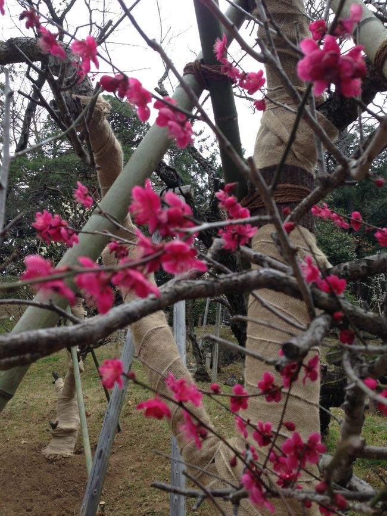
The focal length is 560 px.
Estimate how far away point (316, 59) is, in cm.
137.2
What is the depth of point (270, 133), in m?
2.509
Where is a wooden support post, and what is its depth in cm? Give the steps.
Pixel: (81, 410)
Opposite edges: (73, 345), (89, 474)
Apparent size = sqrt((89 - 73)^2 + (474 - 345)^2) = 130 px
Actual size ≈ 76.0 cm
Depth = focal length * actual size / apparent size = 560 * 76.0 / 130 = 327.4 cm
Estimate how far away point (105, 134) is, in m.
2.577
